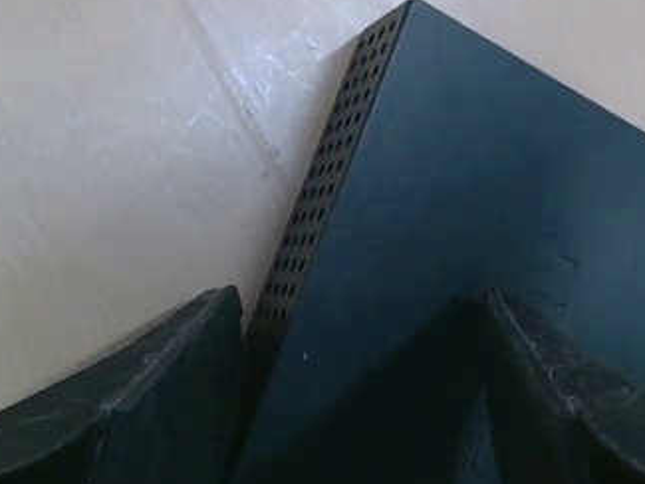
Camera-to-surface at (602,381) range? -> 9.3 cm
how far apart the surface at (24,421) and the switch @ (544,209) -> 10.0 cm
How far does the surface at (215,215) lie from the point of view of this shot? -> 15.5 cm
